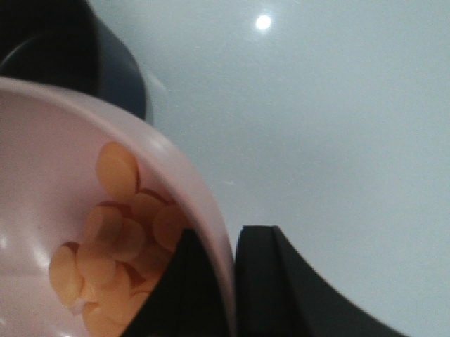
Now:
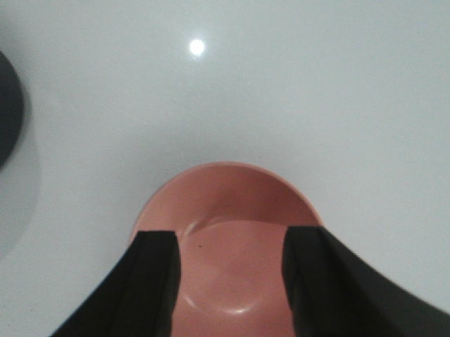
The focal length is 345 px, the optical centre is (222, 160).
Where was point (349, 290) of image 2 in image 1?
on the gripper
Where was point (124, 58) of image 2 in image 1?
[253, 56]
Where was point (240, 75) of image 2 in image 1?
[392, 83]
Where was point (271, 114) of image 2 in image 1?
[430, 134]
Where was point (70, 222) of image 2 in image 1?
hidden
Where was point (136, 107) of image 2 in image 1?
[265, 113]
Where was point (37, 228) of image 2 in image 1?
hidden
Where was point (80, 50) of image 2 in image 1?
[205, 45]
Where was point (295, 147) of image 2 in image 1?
out of view
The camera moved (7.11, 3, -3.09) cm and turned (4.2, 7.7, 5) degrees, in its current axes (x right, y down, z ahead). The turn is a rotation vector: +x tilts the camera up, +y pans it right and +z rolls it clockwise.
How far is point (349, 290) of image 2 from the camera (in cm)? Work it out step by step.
In image 1: it moves with the camera, so can't triangulate
Depth ≈ 8.1 cm
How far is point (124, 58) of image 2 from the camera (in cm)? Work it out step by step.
In image 1: (253, 56)
Lens distortion: small
Corrected for the turn = (253, 56) rotated by (-4.2, -7.7, -5) degrees = (199, 83)
Parallax in x = 199 - 124 = 75 px
Pixels from centre = 199 - 222 = -23 px
Depth = (focal length × move right - pixels from centre × move ahead) / parallax = (345 × 7.11 - (-23) × (-3.09)) / 75 = (2452.95 - 71.07) / 75 = 2381.88 / 75 = 31.8 cm
